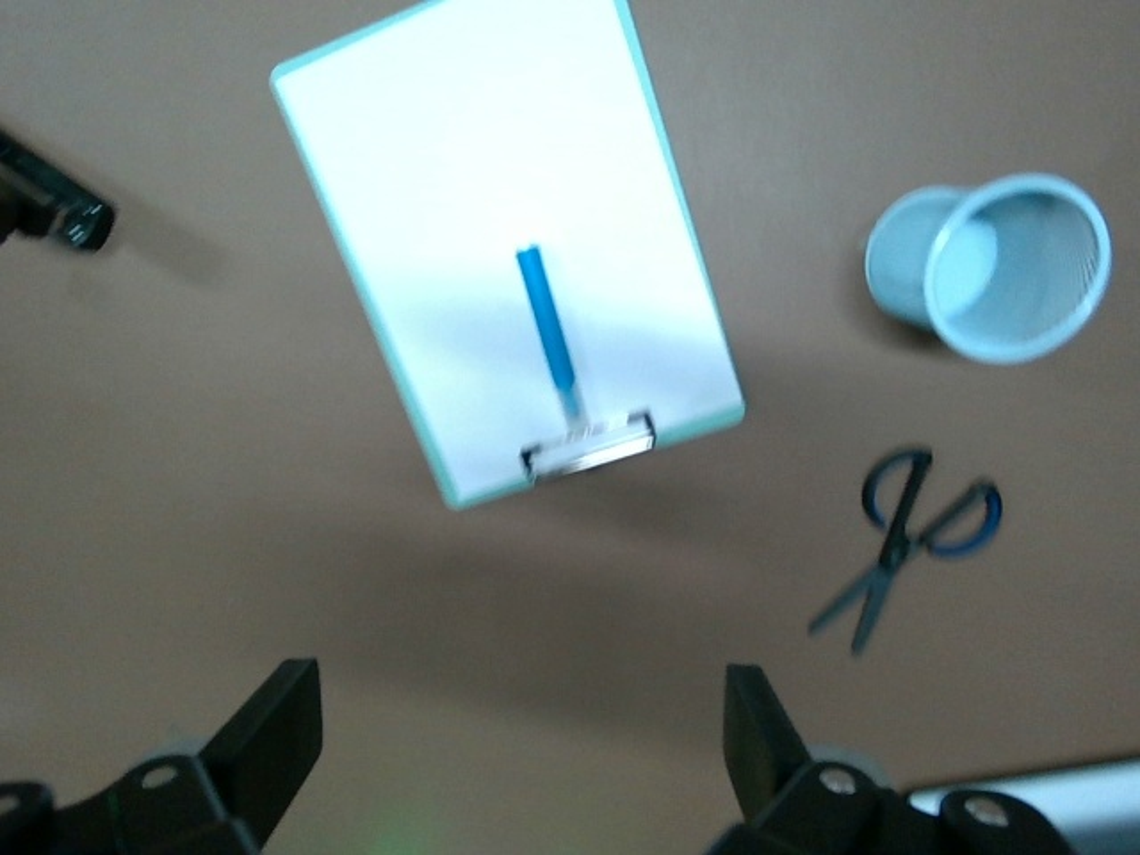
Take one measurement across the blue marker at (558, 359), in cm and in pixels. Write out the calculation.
Actual size: about 12.5 cm
Endpoints: (526, 249), (579, 429)
Size in pixels = sqrt((579 - 526)^2 + (429 - 249)^2) = 188 px
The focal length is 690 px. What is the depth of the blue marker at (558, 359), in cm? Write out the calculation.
Depth = focal length * actual size / size in pixels = 690 * 12.5 / 188 = 45.9 cm
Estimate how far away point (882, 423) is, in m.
0.47
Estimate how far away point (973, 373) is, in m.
0.45
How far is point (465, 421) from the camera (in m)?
0.48
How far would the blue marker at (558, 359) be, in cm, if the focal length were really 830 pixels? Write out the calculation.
Depth = focal length * actual size / size in pixels = 830 * 12.5 / 188 = 55.2 cm
